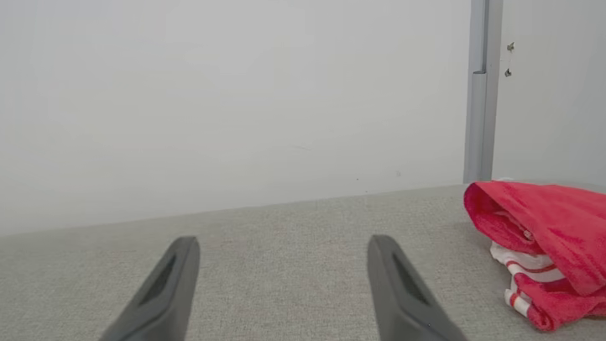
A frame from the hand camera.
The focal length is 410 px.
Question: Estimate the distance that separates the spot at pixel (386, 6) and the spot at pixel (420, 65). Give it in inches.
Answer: I get 4.0 inches.

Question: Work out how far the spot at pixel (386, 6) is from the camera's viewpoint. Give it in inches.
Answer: 23.1 inches from the camera.

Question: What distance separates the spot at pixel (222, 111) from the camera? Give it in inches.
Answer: Estimated at 24.9 inches.

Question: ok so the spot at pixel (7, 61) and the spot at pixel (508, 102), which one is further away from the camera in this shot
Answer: It would be the spot at pixel (508, 102).

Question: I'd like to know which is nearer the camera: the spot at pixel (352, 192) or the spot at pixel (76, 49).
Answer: The spot at pixel (76, 49) is closest.

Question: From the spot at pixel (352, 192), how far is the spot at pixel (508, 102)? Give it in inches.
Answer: Straight line: 11.9 inches.

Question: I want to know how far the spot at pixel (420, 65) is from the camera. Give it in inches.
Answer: 24.6 inches or so.

